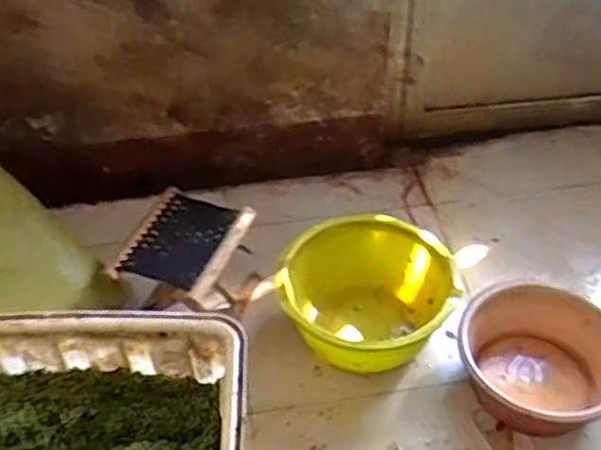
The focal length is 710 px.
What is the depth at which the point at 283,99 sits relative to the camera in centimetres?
189.3

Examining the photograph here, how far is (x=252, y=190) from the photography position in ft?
6.800

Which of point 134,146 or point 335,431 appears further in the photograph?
point 134,146

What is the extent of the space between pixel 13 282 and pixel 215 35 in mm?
756

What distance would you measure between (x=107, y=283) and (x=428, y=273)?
29.69 inches

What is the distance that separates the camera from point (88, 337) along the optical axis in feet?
4.055

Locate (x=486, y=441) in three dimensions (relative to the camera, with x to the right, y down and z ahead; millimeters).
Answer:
(404, 468, 1532)

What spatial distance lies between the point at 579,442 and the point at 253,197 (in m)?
1.067

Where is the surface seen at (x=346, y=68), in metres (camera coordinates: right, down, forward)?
(0.120, -0.406, 1.835)

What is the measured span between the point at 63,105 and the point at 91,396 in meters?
0.913

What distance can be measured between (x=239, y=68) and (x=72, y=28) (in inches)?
16.46

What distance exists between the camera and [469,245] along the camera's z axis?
194.4 cm

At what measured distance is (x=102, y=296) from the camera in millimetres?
1608

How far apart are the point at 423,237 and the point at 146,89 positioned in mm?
804

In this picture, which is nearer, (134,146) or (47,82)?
(47,82)

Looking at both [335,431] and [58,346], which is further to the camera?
[335,431]

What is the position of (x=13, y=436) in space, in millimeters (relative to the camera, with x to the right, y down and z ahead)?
(-478, 353, 1181)

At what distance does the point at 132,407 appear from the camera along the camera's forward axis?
122.9 centimetres

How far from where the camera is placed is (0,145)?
6.360ft

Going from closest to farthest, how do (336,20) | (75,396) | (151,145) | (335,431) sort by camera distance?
(75,396) → (335,431) → (336,20) → (151,145)

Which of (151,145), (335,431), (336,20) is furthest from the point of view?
(151,145)

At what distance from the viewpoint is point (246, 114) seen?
1.900 meters

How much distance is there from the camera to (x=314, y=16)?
172.6 centimetres
